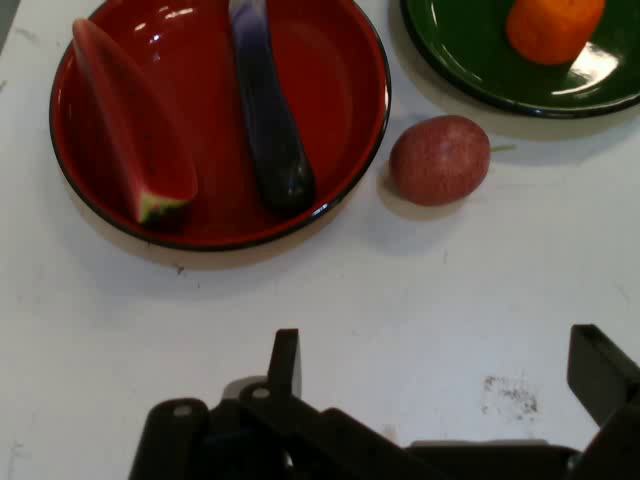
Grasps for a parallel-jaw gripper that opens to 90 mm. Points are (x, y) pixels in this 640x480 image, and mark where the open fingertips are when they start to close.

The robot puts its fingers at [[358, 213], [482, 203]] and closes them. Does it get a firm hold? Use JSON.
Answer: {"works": false, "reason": "slips"}

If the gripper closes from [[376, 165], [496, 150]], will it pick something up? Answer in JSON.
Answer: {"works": true}

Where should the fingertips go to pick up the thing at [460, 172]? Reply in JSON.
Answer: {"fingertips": [[384, 182], [492, 154]]}

